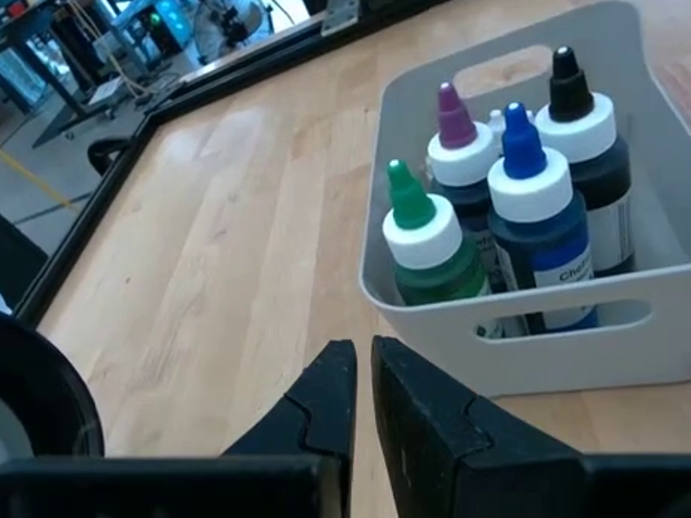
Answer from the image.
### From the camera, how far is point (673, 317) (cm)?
16.4 centimetres

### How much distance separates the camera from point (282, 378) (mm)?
285 millimetres

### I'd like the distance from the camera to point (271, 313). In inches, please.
12.9 inches

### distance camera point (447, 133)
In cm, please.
19.5 centimetres

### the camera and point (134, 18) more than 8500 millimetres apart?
No

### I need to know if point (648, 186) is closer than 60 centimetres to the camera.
Yes

